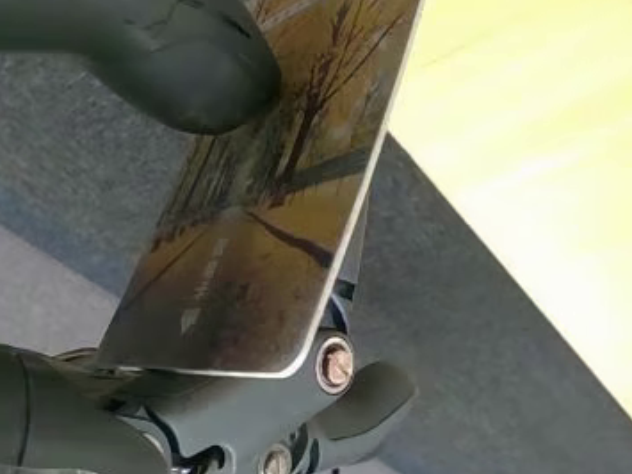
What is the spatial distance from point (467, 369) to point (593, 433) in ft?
2.00

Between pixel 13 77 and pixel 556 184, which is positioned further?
pixel 13 77

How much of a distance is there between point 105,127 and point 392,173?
1.757 ft

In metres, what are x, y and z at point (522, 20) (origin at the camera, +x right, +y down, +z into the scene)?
(0.070, -0.075, 0.267)

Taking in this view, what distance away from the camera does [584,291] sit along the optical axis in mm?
398

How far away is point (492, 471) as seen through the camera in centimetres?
263.2

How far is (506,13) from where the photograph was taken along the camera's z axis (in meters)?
0.27

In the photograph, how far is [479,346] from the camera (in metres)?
1.97

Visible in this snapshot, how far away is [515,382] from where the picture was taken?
83.62 inches

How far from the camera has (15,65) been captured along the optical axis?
1200 mm

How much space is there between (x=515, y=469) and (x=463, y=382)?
2.269 ft

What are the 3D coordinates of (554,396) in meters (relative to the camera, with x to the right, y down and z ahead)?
(0.654, 0.440, 2.206)

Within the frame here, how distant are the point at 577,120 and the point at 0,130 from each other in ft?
3.98

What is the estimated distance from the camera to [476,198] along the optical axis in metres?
0.34

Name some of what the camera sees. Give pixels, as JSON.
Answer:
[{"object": "card", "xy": [296, 125]}]

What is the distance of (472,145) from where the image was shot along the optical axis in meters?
0.31
